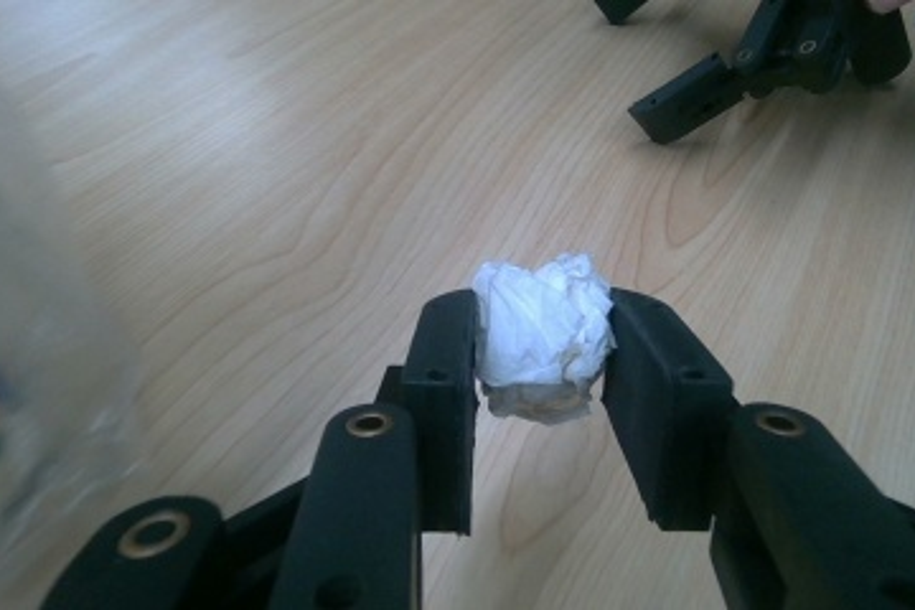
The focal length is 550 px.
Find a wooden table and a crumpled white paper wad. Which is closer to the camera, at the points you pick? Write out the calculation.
Wooden table: at (263, 191), depth ≈ 21.7 cm
Crumpled white paper wad: at (540, 334), depth ≈ 9.3 cm
Comparison: 9.3 < 21.7
Closer to the camera: crumpled white paper wad
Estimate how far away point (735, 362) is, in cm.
18.5
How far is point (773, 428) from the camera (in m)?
0.070
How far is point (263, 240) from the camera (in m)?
0.204
